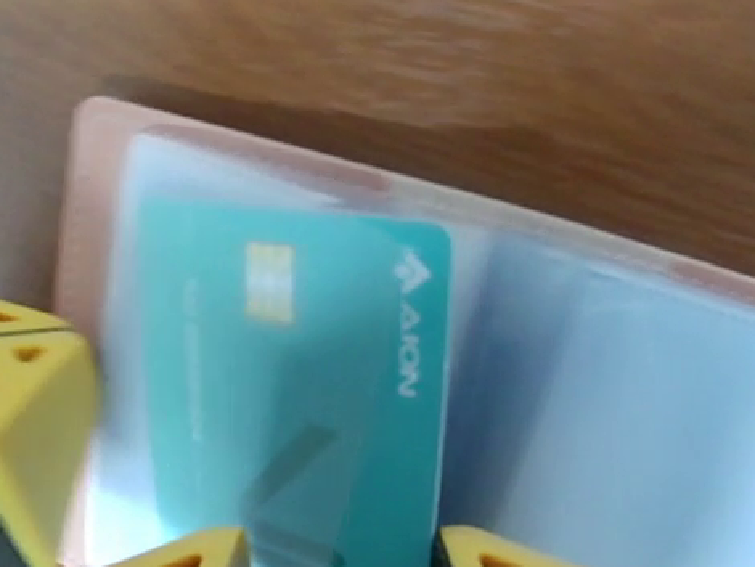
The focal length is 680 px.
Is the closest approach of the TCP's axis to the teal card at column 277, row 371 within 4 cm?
yes
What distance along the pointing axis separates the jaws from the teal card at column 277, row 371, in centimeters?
2 cm
